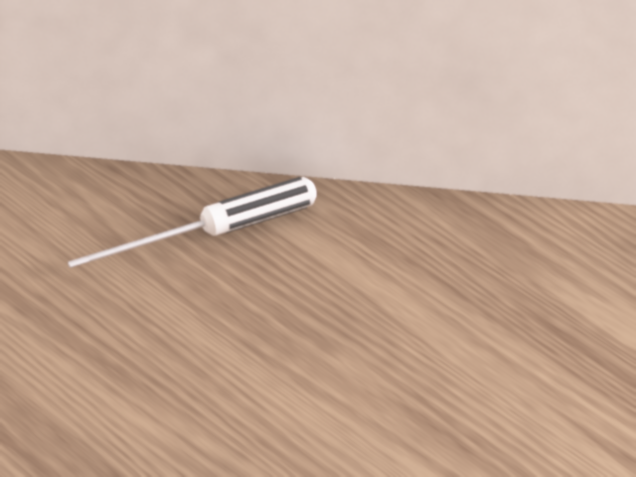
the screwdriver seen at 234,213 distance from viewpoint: 1.28 meters.
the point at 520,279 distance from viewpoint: 1.26 meters.
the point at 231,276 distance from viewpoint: 1.26 meters.
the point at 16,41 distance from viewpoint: 1.29 meters.
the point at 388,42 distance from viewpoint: 1.26 meters.
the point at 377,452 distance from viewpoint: 1.17 meters.
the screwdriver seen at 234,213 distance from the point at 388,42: 0.11 meters.
